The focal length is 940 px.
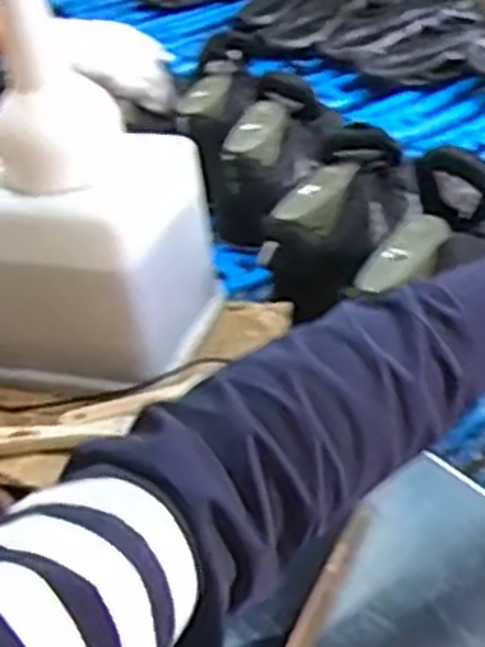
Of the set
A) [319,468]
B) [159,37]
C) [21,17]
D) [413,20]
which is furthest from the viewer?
[159,37]

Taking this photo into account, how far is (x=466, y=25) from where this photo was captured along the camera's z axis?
130.7 cm

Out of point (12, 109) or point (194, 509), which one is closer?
point (194, 509)

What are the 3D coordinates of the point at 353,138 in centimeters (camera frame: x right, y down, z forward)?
(9.7, -16.0, 79.7)

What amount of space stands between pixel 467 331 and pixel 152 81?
0.626 metres

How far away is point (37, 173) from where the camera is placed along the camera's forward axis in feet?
2.135

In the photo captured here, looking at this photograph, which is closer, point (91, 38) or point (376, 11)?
point (91, 38)

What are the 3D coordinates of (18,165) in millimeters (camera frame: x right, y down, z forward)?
(-155, -110, 652)

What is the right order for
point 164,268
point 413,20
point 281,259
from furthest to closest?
point 413,20 > point 281,259 > point 164,268

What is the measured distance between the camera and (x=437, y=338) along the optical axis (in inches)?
19.09

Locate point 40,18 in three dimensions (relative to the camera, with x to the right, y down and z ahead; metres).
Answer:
(-0.142, -0.213, 0.646)

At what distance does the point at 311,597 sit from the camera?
0.538 metres

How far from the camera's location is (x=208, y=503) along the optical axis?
0.388m

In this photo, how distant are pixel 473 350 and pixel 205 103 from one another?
0.586 meters

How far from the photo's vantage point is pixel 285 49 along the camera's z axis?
1.323m

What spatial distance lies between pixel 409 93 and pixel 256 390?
0.884 metres

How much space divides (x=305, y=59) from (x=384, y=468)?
38.03 inches

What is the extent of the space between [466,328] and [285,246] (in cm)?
29.8

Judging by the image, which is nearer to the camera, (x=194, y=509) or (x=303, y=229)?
(x=194, y=509)

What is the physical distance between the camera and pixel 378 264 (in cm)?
67.8

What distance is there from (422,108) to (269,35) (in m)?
0.288

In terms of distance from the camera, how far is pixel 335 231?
768 mm

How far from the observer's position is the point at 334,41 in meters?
1.364
